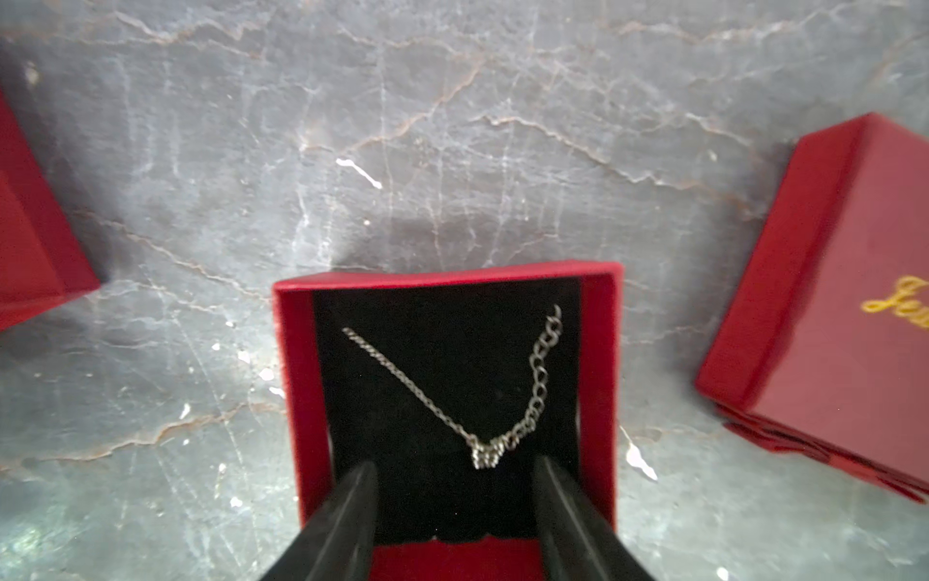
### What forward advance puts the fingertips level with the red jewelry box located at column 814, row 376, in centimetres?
1.1 centimetres.

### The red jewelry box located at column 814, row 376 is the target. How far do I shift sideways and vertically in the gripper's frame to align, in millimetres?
102 millimetres right; 26 millimetres up.

